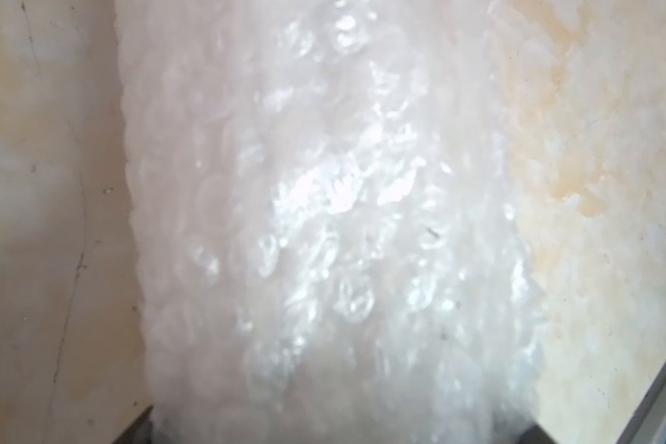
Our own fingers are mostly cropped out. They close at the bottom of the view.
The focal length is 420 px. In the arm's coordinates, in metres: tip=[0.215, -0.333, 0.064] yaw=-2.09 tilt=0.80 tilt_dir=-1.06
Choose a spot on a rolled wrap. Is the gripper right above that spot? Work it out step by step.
Rolled wrap: pixel (307, 144)
Spot straight below the gripper: (254, 377)
Error right in the picture: about -0.021 m, ignoring height (the point only appears right of the landing spot because of the viewpoint)
Error up in the picture: about 0.051 m
Picture right, in the arm's axes = (cos(yaw), sin(yaw)) = (cos(-2.09), sin(-2.09)) = (-0.496, -0.868)
Picture up, in the arm's axes = (-sin(yaw), cos(yaw)) = (0.868, -0.496)
Move = error right * picture right + error up * picture up = -0.021 * (-0.496, -0.868) + 0.051 * (0.868, -0.496) = (0.055, -0.007) m
Target = tip + move = (0.215, -0.333) + (0.055, -0.007) = (0.270, -0.340) m
Distance to move = sqrt(0.055^2 + (-0.007)^2) = 0.055 m
Lined up (within 0.02 m)? 0.055 >= 0.02, so no
